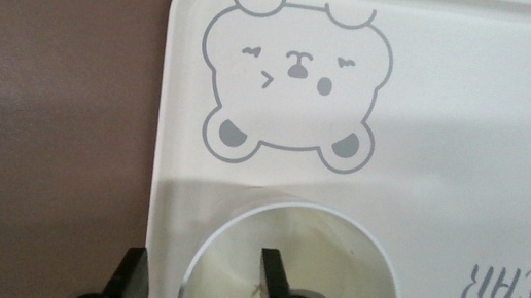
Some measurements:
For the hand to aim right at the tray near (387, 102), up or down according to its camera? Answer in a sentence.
The gripper should go up.
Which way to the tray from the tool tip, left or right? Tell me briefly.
Right, that's it.
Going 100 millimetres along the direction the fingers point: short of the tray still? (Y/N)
N.
